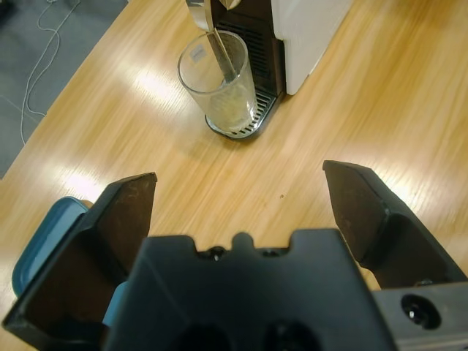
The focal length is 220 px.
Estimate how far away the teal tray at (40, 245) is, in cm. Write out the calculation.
Actual size ≈ 17.0 cm
Edges: (11, 281), (77, 199)
Size in pixels = √((77 - 11)² + (281 - 199)²) = 105 px
Depth = focal length · actual size / size in pixels = 220 · 17.0 / 105 = 35.6 cm
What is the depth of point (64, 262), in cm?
6.3
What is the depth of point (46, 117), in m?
0.41
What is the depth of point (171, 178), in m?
0.32
